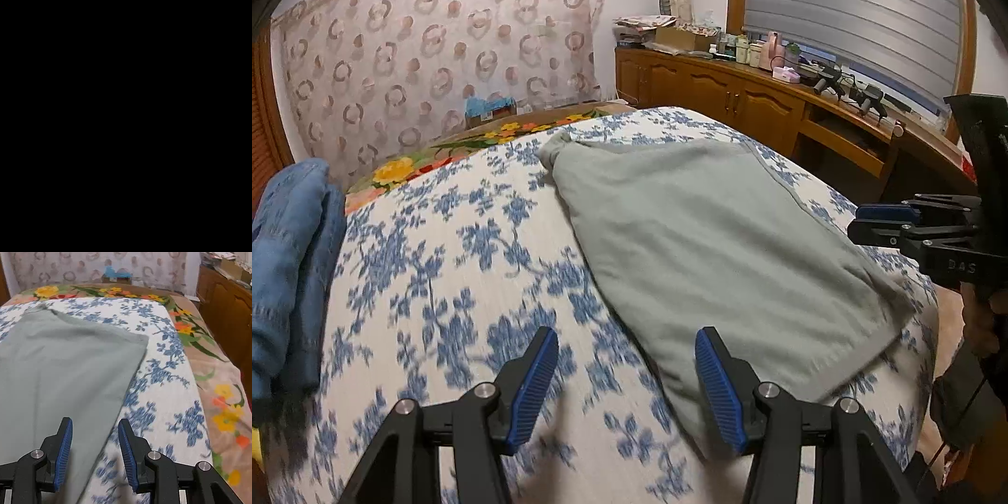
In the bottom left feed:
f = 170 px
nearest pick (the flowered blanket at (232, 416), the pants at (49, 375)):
the pants
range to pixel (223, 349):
55 inches
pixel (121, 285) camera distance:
50 inches
